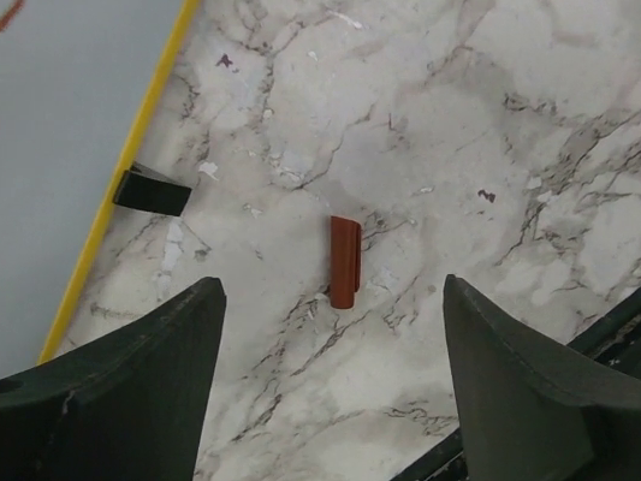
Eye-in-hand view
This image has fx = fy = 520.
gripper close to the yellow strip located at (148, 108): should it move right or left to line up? left
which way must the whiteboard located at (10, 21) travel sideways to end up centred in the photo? right
